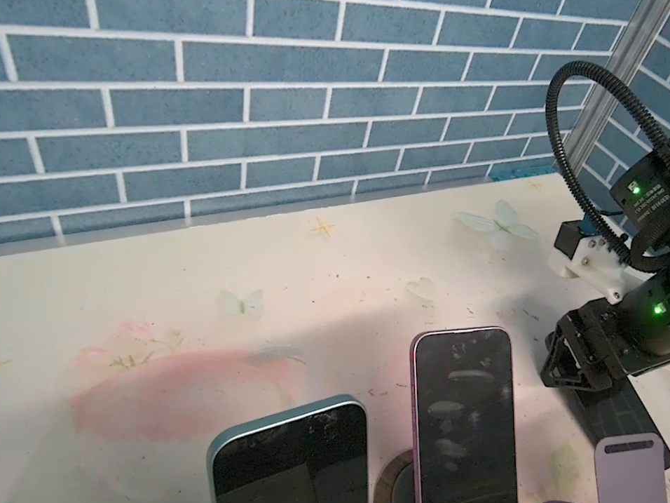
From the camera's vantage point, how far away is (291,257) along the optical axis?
51.2cm

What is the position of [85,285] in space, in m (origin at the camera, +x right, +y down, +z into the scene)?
(-0.217, 0.030, 0.446)

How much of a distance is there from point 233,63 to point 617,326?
1.326 ft

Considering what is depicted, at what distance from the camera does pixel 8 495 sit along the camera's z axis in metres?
0.32

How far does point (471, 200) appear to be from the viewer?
2.142ft

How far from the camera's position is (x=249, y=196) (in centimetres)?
56.9

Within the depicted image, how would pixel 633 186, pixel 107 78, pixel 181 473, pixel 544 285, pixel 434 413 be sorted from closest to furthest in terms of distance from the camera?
pixel 434 413, pixel 633 186, pixel 181 473, pixel 107 78, pixel 544 285

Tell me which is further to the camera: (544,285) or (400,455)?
(544,285)

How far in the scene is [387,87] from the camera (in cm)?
54.5

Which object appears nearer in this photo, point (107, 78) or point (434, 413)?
point (434, 413)

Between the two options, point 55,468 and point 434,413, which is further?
point 55,468

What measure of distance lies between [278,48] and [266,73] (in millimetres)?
25

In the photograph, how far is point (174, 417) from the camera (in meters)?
0.37

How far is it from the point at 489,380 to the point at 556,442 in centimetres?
17.8

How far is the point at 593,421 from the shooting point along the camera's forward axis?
16.28 inches

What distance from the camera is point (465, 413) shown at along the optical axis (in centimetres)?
28.5

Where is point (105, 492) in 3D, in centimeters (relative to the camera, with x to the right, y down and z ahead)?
(-15.2, 15.3, 32.9)

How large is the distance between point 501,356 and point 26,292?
393 millimetres

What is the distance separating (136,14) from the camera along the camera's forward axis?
0.41 m

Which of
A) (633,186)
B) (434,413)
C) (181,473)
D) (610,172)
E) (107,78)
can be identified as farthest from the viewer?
(610,172)

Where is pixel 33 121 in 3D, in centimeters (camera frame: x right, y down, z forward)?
(-24.6, -9.9, 43.1)

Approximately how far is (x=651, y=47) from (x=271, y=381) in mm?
683

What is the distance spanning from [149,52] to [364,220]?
272mm
